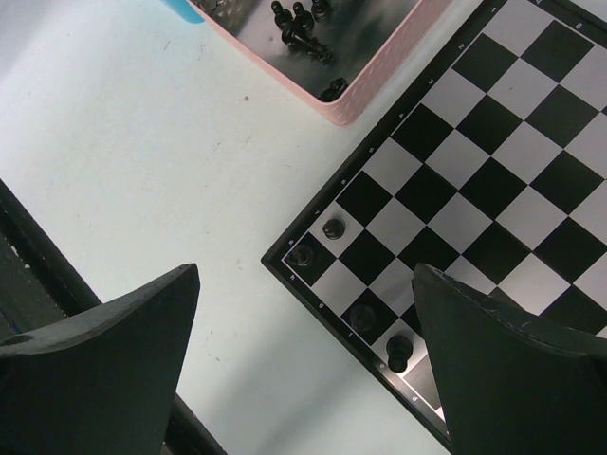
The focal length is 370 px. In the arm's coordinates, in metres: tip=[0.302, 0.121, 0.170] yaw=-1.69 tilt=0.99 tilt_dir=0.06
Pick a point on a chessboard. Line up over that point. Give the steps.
Chessboard: at (477, 182)
Where the gripper would land: (354, 264)
Error right in the picture ≈ 0.088 m
Error up in the picture ≈ 0.058 m
Picture right, in the arm's axes = (cos(yaw), sin(yaw)) = (cos(-1.69), sin(-1.69)) = (-0.119, -0.993)
Picture up, in the arm's axes = (-sin(yaw), cos(yaw)) = (0.993, -0.119)
Move = error right × picture right + error up × picture up = 0.088 × (-0.119, -0.993) + 0.058 × (0.993, -0.119) = (0.047, -0.094) m
New position = tip + move = (0.302, 0.121) + (0.047, -0.094) = (0.349, 0.027) m
Distance to move = √(0.047² + (-0.094)²) = 0.105 m
Lined up before the move (within 0.02 m)? 0.105 ≥ 0.02, so no
